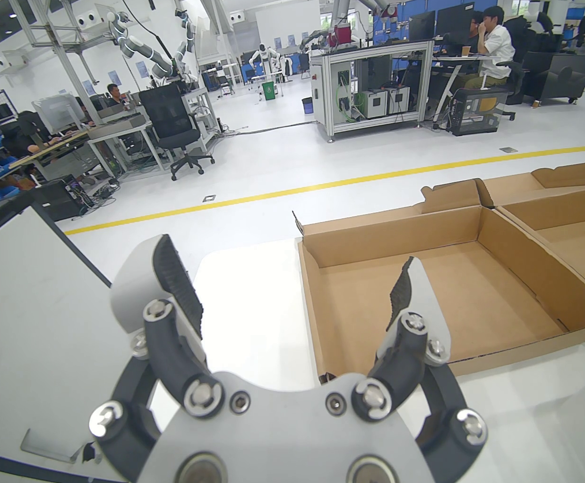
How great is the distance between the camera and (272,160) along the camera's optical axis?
2.90 meters

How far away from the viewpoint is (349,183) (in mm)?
2133

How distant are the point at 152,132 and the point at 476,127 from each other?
4.23 m

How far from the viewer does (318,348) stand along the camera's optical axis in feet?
0.76

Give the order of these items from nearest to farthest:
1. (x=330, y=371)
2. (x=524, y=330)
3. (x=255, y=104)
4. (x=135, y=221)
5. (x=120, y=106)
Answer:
(x=330, y=371) → (x=524, y=330) → (x=135, y=221) → (x=120, y=106) → (x=255, y=104)

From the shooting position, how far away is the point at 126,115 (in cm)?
330.2

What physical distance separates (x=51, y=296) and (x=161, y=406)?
318 mm

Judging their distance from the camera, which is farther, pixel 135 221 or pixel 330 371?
pixel 135 221

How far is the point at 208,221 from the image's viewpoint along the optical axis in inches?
79.88

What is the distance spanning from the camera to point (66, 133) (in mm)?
2937

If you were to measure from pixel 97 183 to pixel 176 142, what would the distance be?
5.111 ft

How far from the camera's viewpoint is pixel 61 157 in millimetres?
2775

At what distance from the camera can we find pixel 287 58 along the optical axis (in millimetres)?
5513

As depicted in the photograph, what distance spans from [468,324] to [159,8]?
5.65 metres

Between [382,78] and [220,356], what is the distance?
3972 mm

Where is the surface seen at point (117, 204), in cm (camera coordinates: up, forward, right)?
(46.1, 268.7, -216.7)

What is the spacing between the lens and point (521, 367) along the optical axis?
0.780 feet

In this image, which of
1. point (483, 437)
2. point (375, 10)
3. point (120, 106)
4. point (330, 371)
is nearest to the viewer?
point (483, 437)

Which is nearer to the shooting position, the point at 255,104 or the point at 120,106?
the point at 120,106

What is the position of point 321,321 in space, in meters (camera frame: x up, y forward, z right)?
(-0.096, 0.270, 0.035)

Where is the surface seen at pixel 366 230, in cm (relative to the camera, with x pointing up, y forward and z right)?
(1.8, 39.0, 12.8)

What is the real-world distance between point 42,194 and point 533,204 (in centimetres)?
405.2

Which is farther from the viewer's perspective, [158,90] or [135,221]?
[158,90]
